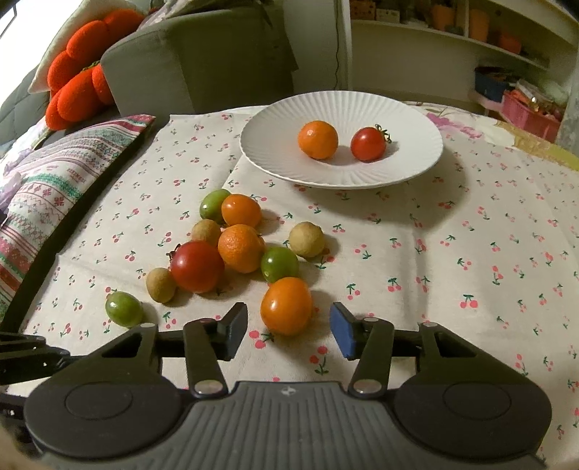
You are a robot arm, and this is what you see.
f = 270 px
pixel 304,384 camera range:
58 mm
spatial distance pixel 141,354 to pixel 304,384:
48 mm
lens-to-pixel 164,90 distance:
370 mm
